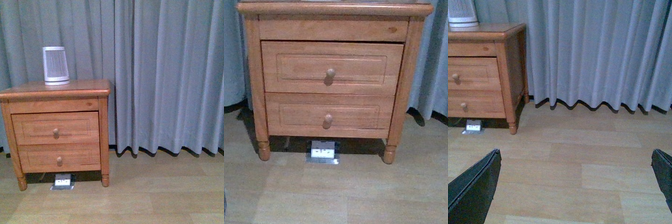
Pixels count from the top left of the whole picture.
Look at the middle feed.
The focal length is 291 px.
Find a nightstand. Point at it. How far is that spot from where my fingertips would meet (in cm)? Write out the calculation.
Where the fingertips would meet: pixel (339, 199), depth ~ 10.2 cm
Nightstand: pixel (278, 6), depth ~ 69.3 cm
Ahead = object depth - fingertip depth = 69.3 - 10.2 = 59.1 cm
Right of the fingertips ~ -9.3 cm
Down from the fingertips ~ -33.7 cm
Total distance = sqrt(ahead**2 + right**2 + down**2) = sqrt(59.1**2 + (-9.3)**2 + (-33.7)**2) = 68.7 cm
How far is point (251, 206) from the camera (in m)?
0.806
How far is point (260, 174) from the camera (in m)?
0.922
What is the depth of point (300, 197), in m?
0.836
